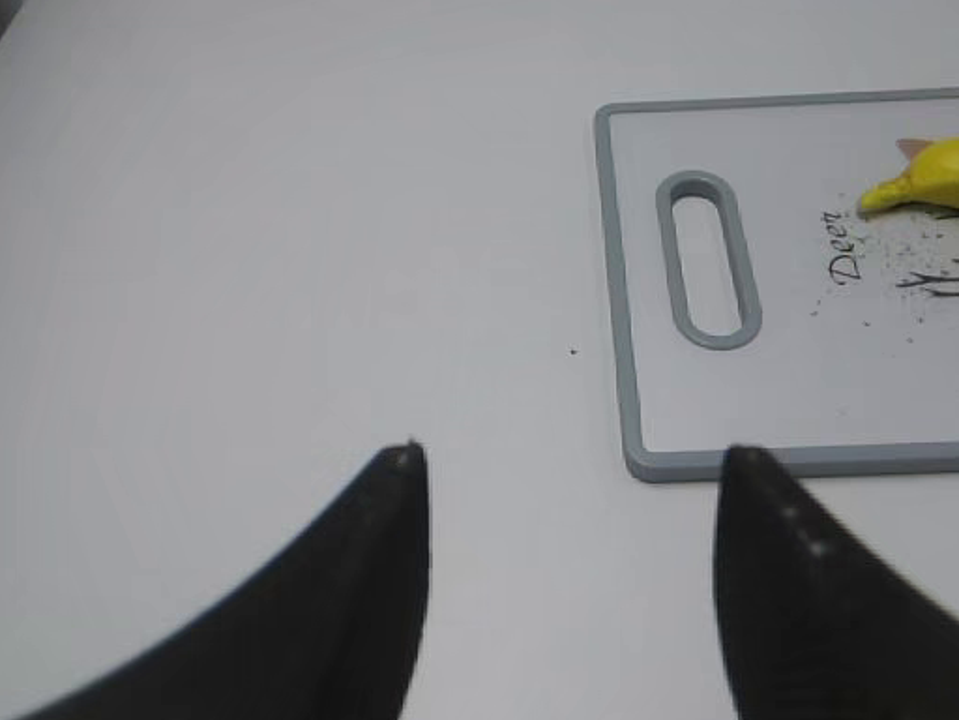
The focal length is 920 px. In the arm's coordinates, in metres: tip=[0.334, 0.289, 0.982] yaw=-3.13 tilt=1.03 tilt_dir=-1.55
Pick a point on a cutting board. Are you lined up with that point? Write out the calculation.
Cutting board: pixel (914, 340)
Going straight down, the gripper lands: below the image
Gap right in the image ≈ 0.151 m
Gap up in the image ≈ 0.183 m
Image right, in the arm's axes = (cos(yaw), sin(yaw)) = (cos(-3.13), sin(-3.13)) = (-1.000, -0.012)
Image up, in the arm's axes = (-sin(yaw), cos(yaw)) = (0.012, -1.000)
Move = gap right × image right + gap up × image up = 0.151 × (-1.000, -0.012) + 0.183 × (0.012, -1.000) = (-0.149, -0.185) m
Goal = tip + move = (0.334, 0.289) + (-0.149, -0.185) = (0.185, 0.104) m
Distance to move = √((-0.149)² + (-0.185)²) = 0.238 m
Lined up (within 0.02 m)? 0.238 ≥ 0.02, so no
